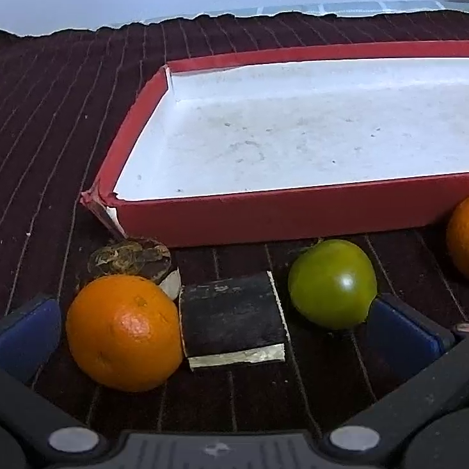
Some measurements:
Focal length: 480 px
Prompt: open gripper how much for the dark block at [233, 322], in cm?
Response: Around 3.4 cm across.

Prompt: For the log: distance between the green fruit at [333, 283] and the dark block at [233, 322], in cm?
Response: That's roughly 3.9 cm.

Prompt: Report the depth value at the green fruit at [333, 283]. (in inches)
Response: Depth: 6.4 in.

